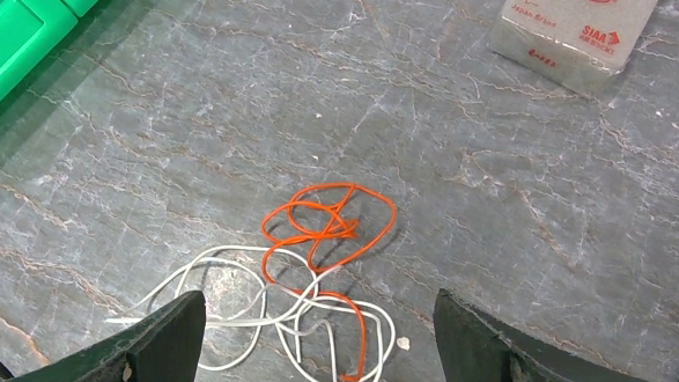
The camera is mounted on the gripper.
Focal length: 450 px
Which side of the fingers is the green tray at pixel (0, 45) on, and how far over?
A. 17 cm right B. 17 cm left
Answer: B.
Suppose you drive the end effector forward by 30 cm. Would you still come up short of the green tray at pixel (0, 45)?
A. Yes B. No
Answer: B.
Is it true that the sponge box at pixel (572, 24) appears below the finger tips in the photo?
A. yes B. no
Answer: B.
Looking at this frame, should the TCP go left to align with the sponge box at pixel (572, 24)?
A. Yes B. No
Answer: B.
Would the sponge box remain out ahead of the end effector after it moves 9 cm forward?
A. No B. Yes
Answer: B.
